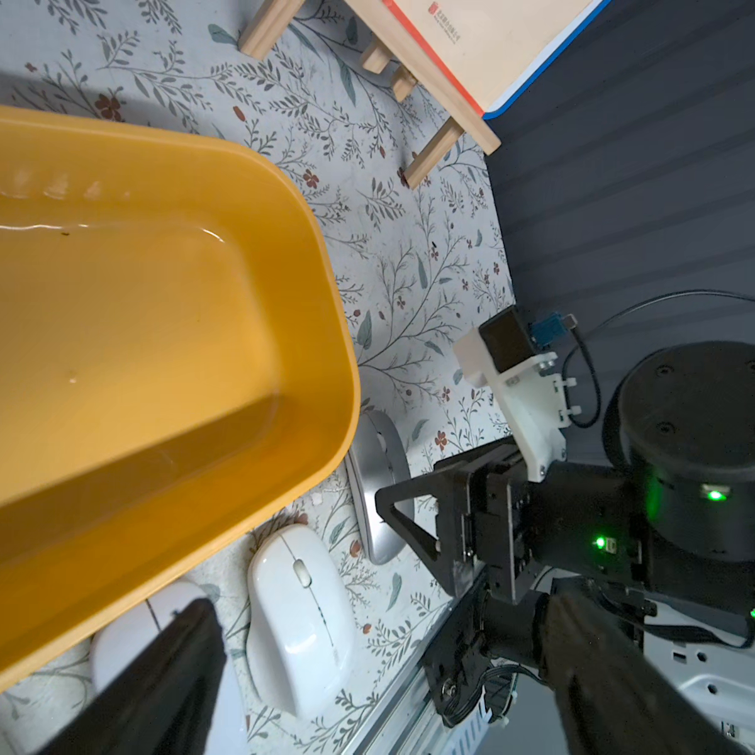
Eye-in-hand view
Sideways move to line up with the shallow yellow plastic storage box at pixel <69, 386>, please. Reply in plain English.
The left/right displacement of the shallow yellow plastic storage box at pixel <69, 386> relative to the tool tip is 141 mm left.

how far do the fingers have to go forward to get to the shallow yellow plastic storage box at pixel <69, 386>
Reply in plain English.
The axial distance from the jaws to the shallow yellow plastic storage box at pixel <69, 386> is 108 mm.

